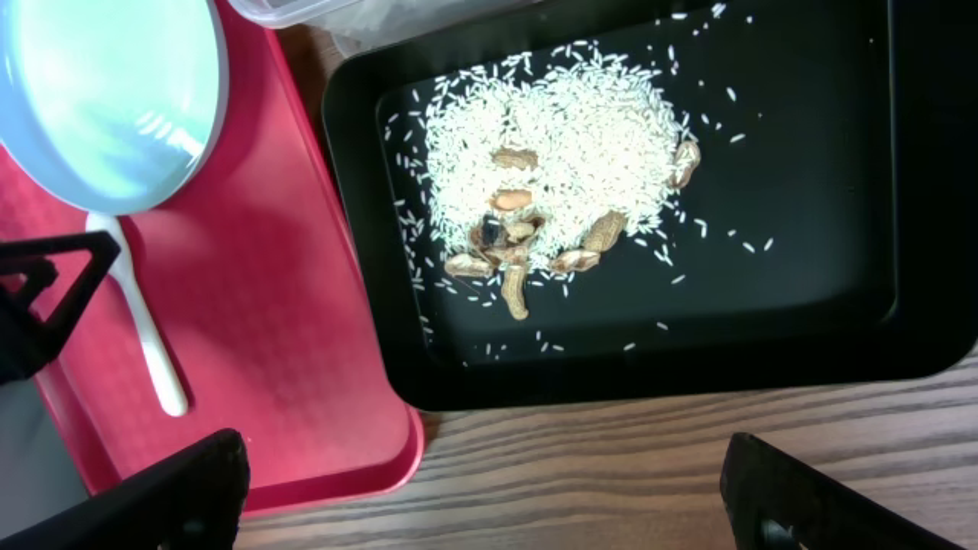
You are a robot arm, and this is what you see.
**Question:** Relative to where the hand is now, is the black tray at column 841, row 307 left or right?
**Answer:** Right.

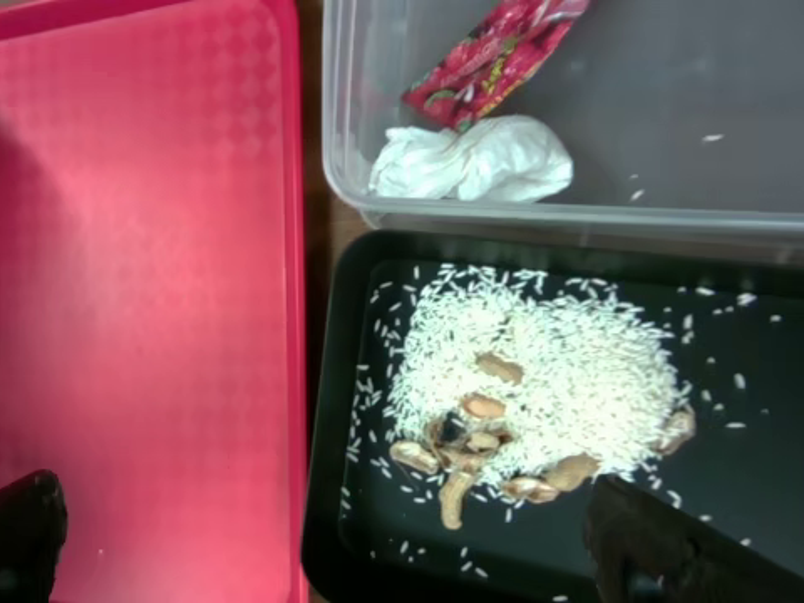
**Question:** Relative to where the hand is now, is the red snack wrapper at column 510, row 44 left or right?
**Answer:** Right.

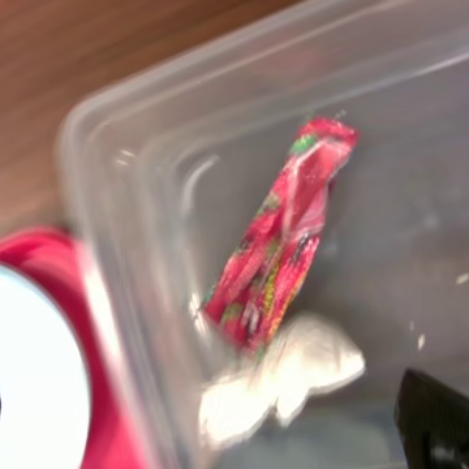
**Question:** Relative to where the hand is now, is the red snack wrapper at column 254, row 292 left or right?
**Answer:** Right.

